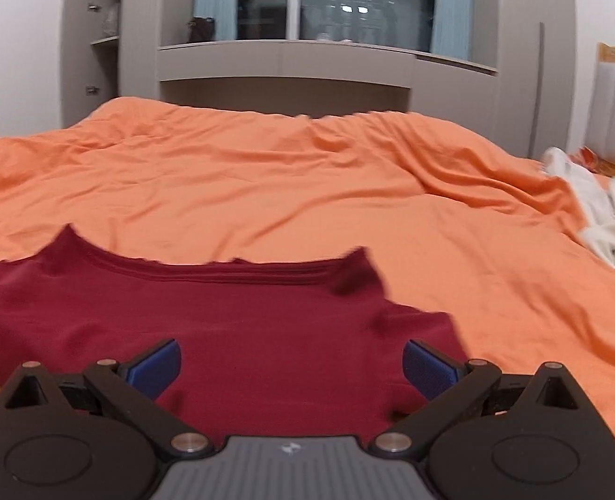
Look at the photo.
the surface at (x=244, y=192) distance from viewpoint (inches) = 25.4
the surface at (x=356, y=474) z distance from camera (inches) = 1.9
sensor-to-surface at (x=264, y=150) distance (inches) = 34.8
distance from camera to the surface at (x=266, y=6) (inches) = 79.6
